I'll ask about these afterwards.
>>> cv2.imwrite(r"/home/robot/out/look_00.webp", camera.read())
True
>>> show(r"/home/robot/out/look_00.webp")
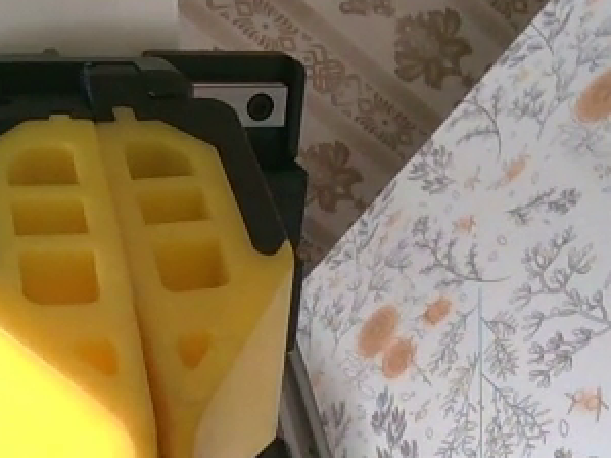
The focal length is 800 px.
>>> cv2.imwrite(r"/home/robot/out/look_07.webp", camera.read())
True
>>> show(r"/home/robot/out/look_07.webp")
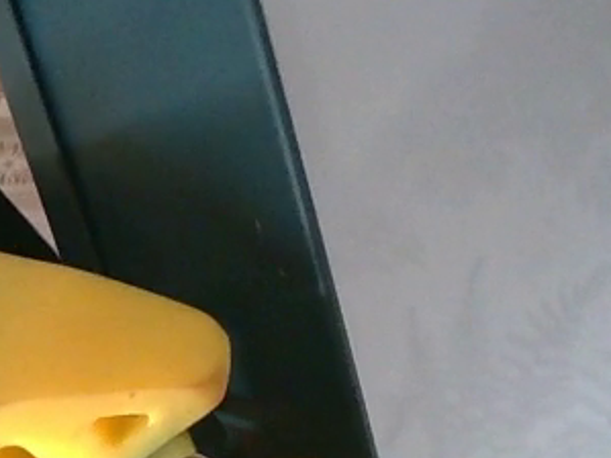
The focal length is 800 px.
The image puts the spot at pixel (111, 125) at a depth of 5 inches.
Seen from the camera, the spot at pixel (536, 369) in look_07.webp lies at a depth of 6 inches.
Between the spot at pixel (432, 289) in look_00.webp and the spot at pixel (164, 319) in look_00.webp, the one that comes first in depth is the spot at pixel (164, 319) in look_00.webp.
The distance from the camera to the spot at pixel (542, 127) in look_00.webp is 21 inches.
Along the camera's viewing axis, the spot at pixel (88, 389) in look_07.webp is 3 inches out.
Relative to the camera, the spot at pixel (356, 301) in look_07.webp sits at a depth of 5 inches.
